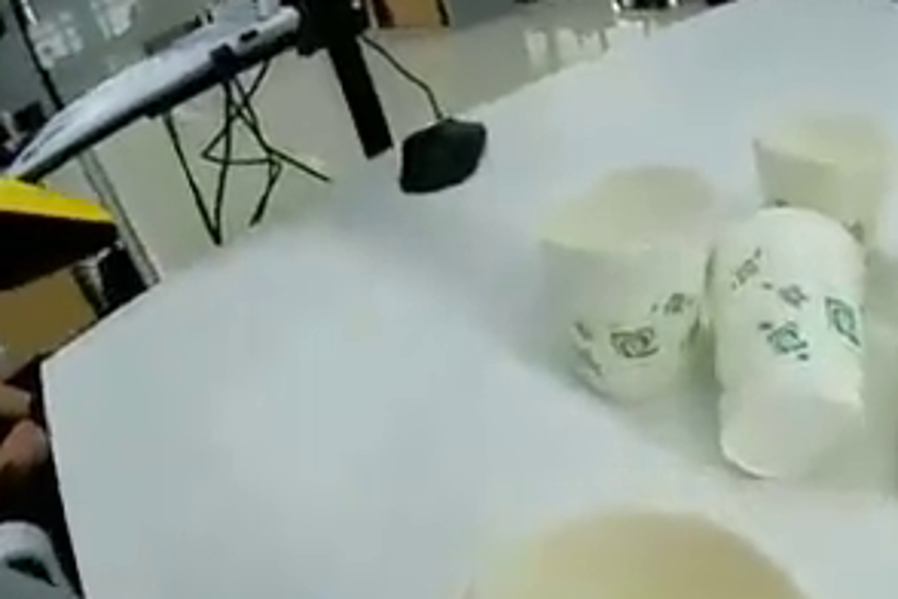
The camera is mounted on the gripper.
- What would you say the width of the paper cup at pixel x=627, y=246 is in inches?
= 2.3
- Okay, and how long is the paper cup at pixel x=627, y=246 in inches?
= 3.7
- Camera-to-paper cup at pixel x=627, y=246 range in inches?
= 8.6
